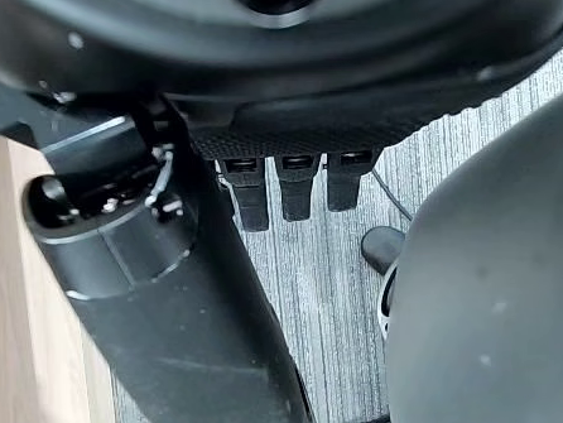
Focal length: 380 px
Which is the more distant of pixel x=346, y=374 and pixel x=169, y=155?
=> Pixel x=346, y=374
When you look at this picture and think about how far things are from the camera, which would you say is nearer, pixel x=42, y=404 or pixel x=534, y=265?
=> Pixel x=534, y=265
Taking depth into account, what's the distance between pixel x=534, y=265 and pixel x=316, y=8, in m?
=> About 0.076 m
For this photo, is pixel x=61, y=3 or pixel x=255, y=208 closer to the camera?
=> Pixel x=61, y=3
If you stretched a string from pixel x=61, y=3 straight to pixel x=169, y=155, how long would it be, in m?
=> About 0.024 m
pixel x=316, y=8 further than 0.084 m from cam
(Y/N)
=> N
